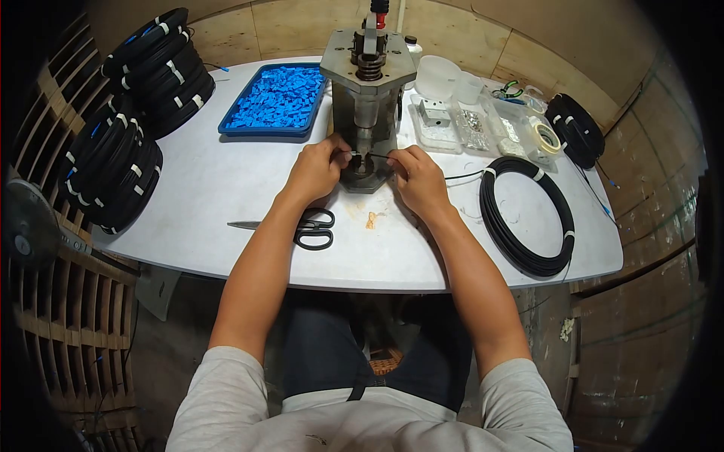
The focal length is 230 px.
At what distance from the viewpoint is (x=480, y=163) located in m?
0.484

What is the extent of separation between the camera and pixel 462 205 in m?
0.439

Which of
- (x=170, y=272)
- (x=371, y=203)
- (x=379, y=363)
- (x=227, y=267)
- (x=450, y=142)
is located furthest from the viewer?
(x=170, y=272)

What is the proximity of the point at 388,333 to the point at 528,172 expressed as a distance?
0.864m

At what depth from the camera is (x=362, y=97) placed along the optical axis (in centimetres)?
26.1

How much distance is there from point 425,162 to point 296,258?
0.852 feet

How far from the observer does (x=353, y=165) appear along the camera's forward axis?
435 mm

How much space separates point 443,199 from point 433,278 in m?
0.133

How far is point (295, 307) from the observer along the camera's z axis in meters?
0.461

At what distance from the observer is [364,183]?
42.8cm

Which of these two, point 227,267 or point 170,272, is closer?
point 227,267

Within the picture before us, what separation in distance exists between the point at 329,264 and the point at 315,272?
0.086 feet

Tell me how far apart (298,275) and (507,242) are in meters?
0.386

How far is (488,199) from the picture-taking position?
16.13 inches

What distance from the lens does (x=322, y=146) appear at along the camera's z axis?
34.5cm

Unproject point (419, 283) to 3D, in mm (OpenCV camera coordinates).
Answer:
(98, 91, 368)

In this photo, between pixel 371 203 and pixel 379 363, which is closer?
pixel 371 203

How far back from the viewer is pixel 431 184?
13.96 inches

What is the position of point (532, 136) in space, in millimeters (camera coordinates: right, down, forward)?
(464, -248, 460)

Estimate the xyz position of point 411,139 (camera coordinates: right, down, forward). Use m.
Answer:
(0.118, -0.204, 0.499)

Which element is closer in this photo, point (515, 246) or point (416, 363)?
point (515, 246)

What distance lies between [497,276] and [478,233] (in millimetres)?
126

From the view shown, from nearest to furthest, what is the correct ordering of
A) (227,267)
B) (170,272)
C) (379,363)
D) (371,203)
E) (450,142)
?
(227,267) → (371,203) → (450,142) → (379,363) → (170,272)
